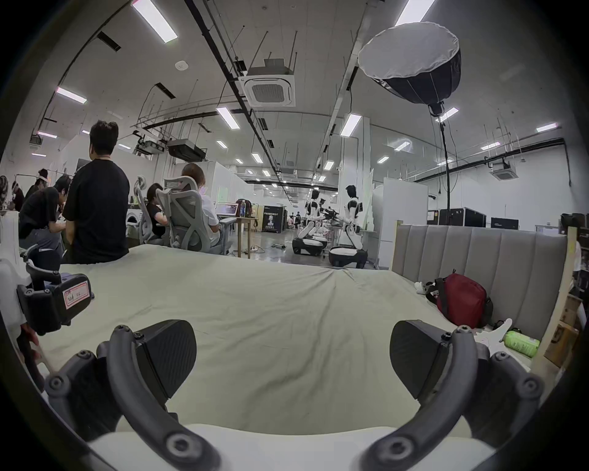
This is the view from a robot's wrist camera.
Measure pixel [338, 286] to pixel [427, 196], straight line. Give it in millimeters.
3253

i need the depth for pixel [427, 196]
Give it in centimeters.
272.8

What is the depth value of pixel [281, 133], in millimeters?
6384

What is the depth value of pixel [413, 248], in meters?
0.896

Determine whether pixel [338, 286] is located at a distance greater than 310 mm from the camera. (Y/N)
Y

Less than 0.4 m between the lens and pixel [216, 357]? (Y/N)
Y

